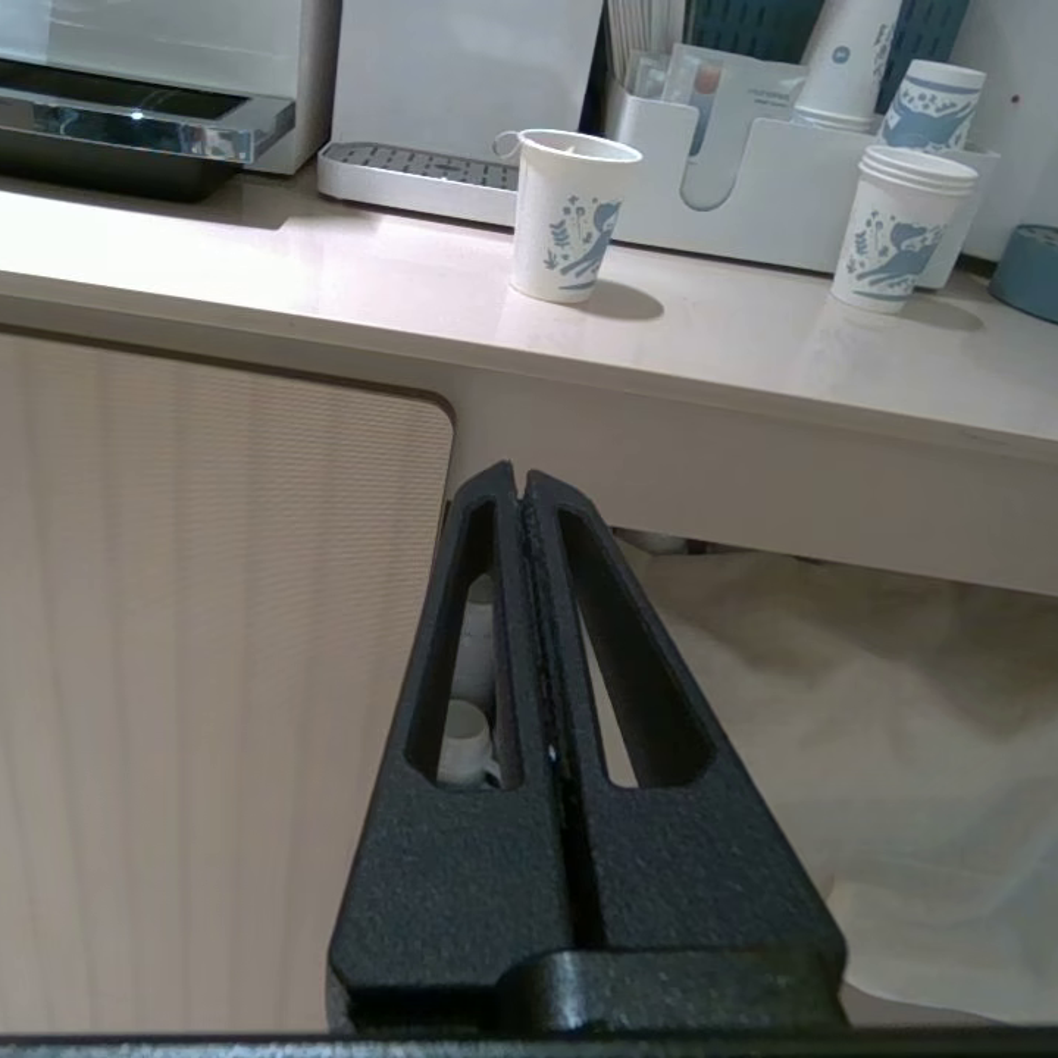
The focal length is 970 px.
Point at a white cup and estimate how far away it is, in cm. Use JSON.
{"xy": [576, 166], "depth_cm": 54.1}
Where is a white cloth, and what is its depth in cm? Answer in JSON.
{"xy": [1001, 744], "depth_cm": 79.4}
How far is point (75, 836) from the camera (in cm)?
76.2
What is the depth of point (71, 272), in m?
0.523
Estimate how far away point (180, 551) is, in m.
0.599
